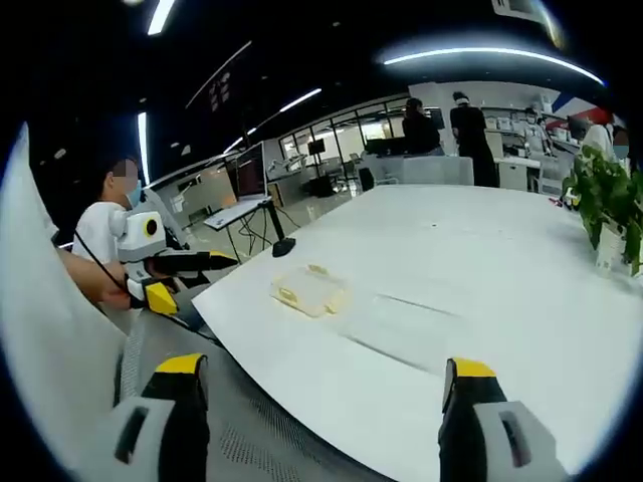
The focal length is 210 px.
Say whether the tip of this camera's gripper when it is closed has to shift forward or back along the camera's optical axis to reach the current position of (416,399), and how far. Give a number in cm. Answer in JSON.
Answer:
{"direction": "forward", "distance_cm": 6.4}

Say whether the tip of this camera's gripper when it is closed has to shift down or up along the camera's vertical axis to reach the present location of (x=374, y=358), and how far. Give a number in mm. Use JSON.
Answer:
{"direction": "down", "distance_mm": 88}

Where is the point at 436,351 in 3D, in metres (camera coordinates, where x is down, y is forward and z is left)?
(0.132, 0.240, -0.157)

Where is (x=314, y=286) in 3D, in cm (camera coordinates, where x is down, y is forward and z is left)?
(6.6, 45.7, 1.6)

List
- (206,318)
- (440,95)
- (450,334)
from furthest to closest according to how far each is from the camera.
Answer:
(440,95) > (206,318) > (450,334)

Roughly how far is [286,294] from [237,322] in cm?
12.8

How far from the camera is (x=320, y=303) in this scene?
40.1cm

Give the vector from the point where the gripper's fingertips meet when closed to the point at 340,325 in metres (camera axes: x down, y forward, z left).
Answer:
(0.061, 0.214, -0.018)

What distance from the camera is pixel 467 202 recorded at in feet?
2.17

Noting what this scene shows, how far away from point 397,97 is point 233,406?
5.46 m

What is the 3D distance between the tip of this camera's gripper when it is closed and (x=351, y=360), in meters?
0.18

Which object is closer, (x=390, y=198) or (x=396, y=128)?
(x=390, y=198)

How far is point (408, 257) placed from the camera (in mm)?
462

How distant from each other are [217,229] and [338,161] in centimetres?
475.1

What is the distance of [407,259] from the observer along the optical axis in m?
0.46

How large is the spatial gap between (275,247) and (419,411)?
2.016 ft

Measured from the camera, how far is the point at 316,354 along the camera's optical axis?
299 mm

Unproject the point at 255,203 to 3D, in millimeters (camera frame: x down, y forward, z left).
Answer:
(-230, 864, 288)

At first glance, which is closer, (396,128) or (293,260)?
(293,260)

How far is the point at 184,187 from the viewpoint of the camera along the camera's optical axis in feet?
14.31

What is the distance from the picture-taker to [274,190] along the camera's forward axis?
4.57 meters

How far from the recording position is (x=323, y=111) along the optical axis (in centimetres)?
433.7

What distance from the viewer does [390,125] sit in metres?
4.08

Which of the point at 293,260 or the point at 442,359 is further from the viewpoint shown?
the point at 293,260

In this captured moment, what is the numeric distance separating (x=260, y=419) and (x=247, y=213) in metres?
0.74

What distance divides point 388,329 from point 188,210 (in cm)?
556.8

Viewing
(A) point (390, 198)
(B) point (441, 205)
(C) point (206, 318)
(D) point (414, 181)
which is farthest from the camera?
(D) point (414, 181)
